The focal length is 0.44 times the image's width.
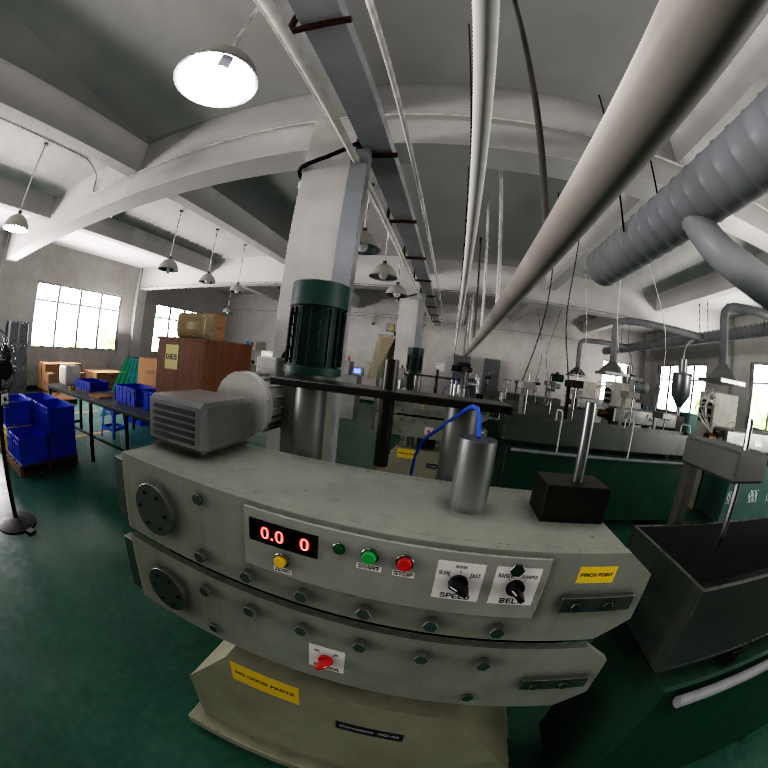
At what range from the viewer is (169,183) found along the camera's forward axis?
8.897 ft

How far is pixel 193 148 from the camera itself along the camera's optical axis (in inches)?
101.98

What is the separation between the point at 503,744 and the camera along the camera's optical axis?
2.007 feet

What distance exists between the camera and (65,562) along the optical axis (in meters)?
1.337

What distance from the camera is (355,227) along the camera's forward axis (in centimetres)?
215.8

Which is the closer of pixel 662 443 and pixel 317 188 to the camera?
pixel 317 188

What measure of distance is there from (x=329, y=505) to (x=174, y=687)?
4.774 ft

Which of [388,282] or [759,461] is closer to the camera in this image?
[759,461]

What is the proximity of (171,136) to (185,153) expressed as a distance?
2.000ft

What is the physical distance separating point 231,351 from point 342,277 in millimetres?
903

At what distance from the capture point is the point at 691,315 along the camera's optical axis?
19.238 feet

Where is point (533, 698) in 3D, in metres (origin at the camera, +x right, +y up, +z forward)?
(0.336, -0.706, 0.471)

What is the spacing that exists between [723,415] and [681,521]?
15.278 feet

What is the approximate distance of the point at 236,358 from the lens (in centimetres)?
219.2

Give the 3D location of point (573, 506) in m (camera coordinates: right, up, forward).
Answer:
(0.382, -0.247, 0.578)

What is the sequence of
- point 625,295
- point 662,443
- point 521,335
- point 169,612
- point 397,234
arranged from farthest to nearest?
point 521,335 > point 625,295 > point 397,234 > point 662,443 > point 169,612

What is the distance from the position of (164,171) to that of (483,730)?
4.827 meters

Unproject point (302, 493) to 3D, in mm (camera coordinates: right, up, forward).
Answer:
(-165, -221, 646)

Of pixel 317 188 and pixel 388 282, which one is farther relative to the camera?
pixel 388 282

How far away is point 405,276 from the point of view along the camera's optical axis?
7.244 m

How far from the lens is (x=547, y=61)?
59.80 inches

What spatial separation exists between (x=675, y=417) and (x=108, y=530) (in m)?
8.505

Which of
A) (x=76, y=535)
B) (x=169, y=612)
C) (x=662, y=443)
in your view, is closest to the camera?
(x=169, y=612)
